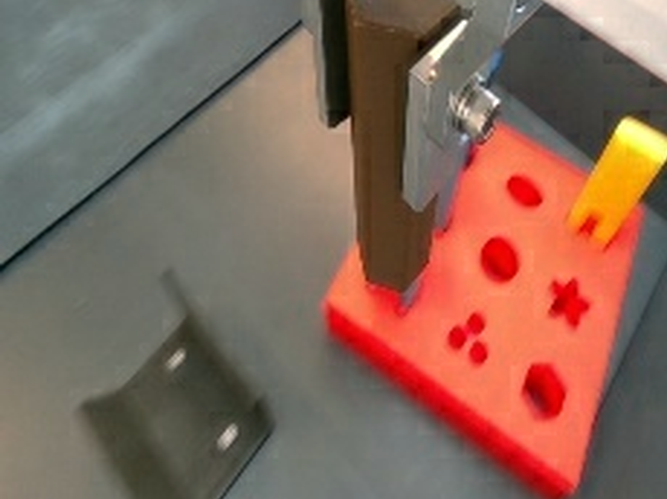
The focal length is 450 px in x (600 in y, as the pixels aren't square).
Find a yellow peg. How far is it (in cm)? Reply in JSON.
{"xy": [636, 152], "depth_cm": 35.9}
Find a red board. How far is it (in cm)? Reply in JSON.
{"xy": [508, 332], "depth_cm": 39.4}
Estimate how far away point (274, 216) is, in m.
0.495
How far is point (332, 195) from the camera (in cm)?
50.7
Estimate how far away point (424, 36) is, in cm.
20.3
